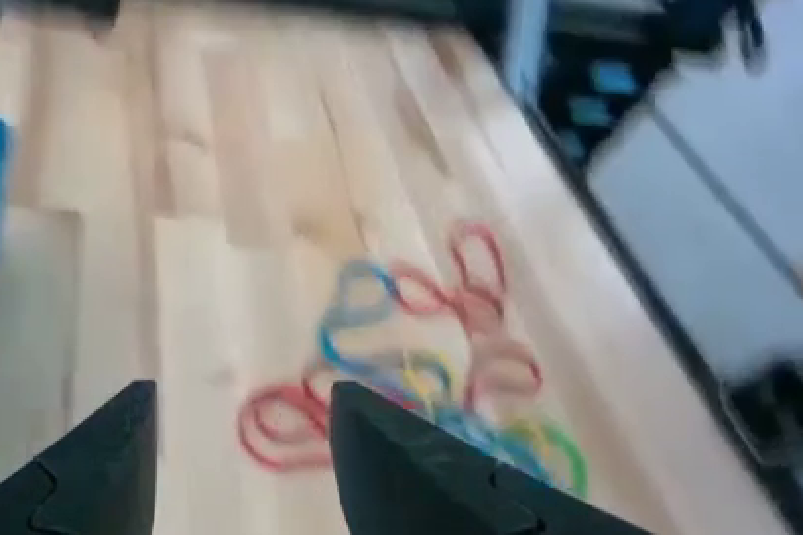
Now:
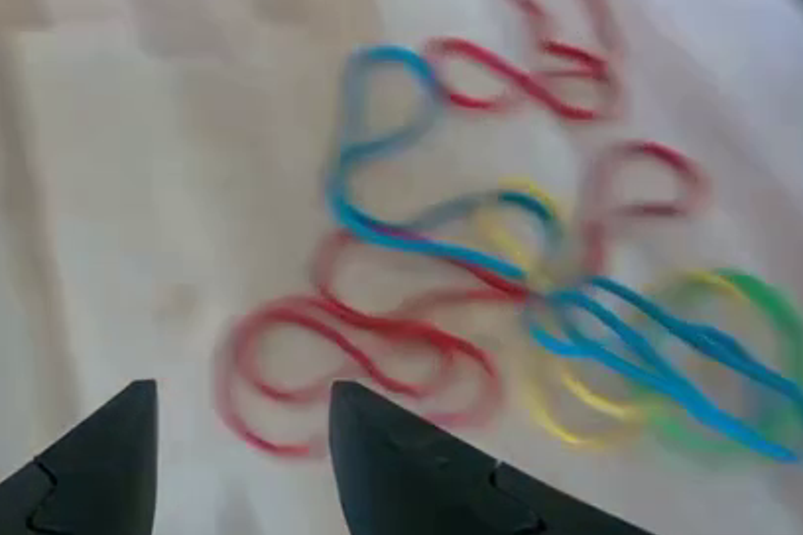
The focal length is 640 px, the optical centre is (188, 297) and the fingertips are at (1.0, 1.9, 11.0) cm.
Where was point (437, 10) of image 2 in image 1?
[402, 252]
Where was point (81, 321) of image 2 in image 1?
[169, 377]
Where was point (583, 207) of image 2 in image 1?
[468, 376]
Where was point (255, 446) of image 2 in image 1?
[259, 462]
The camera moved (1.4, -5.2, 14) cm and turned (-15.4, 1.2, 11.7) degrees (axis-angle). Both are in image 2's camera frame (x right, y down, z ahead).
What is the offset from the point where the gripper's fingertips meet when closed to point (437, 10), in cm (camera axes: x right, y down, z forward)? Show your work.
Same point in image 1: (402, 252)
Lens distortion: small
With the camera's turn undone = (402, 252) rotated by (15.4, -1.2, -11.7) degrees = (368, 28)
Shift in x = 368 − 437 = -69 px
Pixels from centre = 368 − 188 = 180 px
Depth = (focal length × move right − pixels from centre × move ahead) ÷ shift = (640 × 1.4 − 180 × 14) ÷ (-69) = (896 − 2520) ÷ (-69) = -1624 ÷ (-69) = 23.5 cm
Right of the camera ≈ 9.3 cm
Down from the camera ≈ -10.6 cm
Offset = (right, down, depth) − fingertips = (9.3, -10.6, 23.5) − (1.0, 1.9, 11.0) = (8.3, -12.5, 12.5) cm
Is that point where the fingertips would close? no
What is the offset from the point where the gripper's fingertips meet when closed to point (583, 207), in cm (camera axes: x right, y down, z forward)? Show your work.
Same point in image 1: (468, 376)
Lens distortion: small
With the camera's turn undone = (468, 376) rotated by (15.4, -1.2, -11.7) degrees = (449, 146)
Shift in x = 449 − 583 = -134 px
Pixels from centre = 449 − 188 = 261 px
Depth = (focal length × move right − pixels from centre × move ahead) ÷ shift = (640 × 1.4 − 261 × 14) ÷ (-134) = (896 − 3654) ÷ (-134) = -2758 ÷ (-134) = 20.6 cm
Right of the camera = (x − centre x) × depth ÷ focal length = (583 − 188) × 20.6 ÷ 640 = 12.7 cm
Down from the camera = (y − centre y) × depth ÷ focal length = (207 − 297) × 20.6 ÷ 640 = -2.9 cm
Offset = (right, down, depth) − fingertips = (12.7, -2.9, 20.6) − (1.0, 1.9, 11.0) = (11.7, -4.8, 9.6) cm
Is that point where the fingertips would close? no
